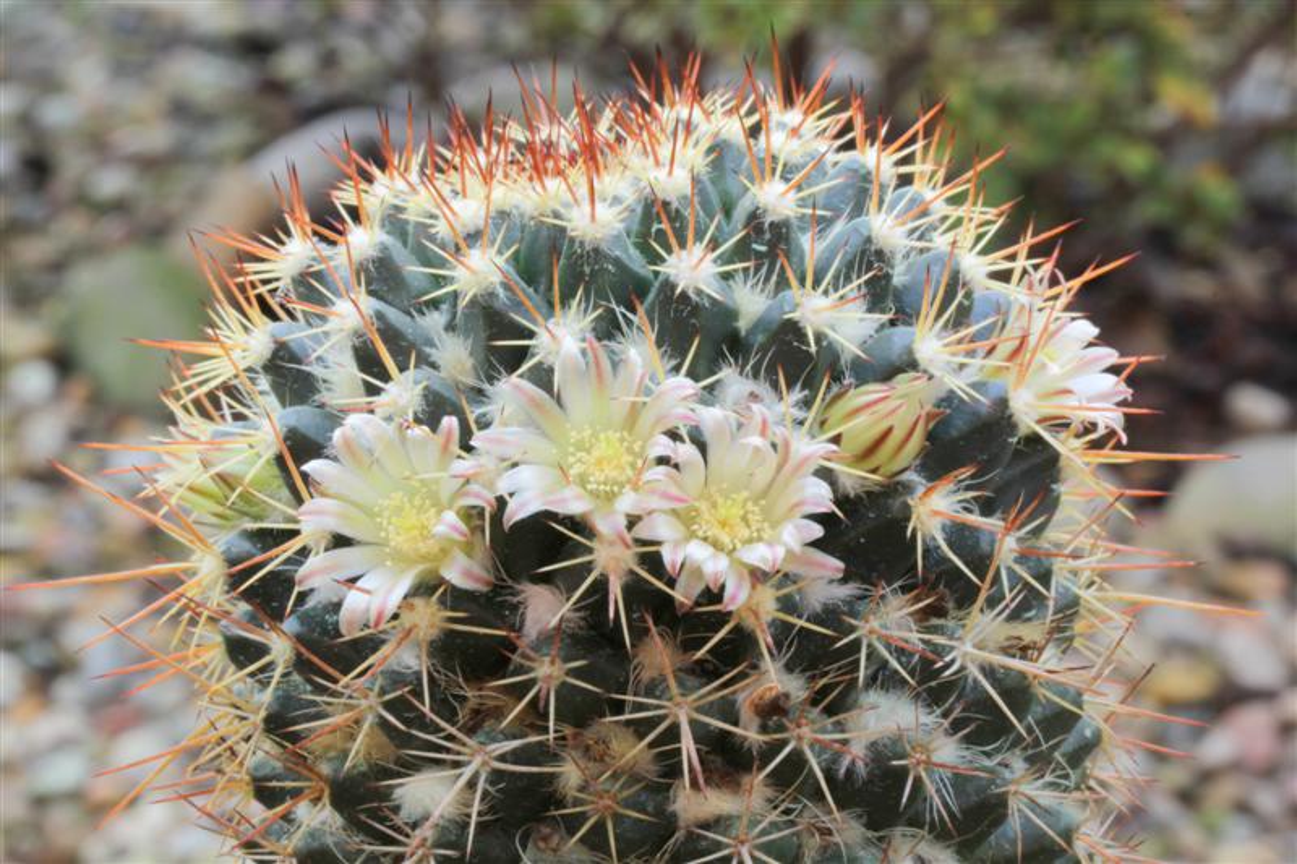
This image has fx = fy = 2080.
Measured in 3D, the distance from the yellow flower center seen at [728, 521] to the rock seen at [128, 316] is 0.504 meters.
From where the picture was taken, the white cactus flower seen at [590, 440] is about 0.223 meters away.
The cluster of flowers seen at [571, 475] and the rock seen at [128, 316] differ in depth, and the closer of them is the cluster of flowers.
The estimated depth of the yellow flower center seen at [728, 521] from the camera is 0.219 meters.
Measured from the camera, the spot at pixel [762, 299] is 0.244 meters away.
The distance from the camera to the spot at pixel [98, 161] comes out to 0.821 meters.
The z-distance from the camera to the spot at pixel [33, 375] is 0.692 meters.
Judging by eye, the spot at pixel [1125, 321] is 0.733 meters from the camera.
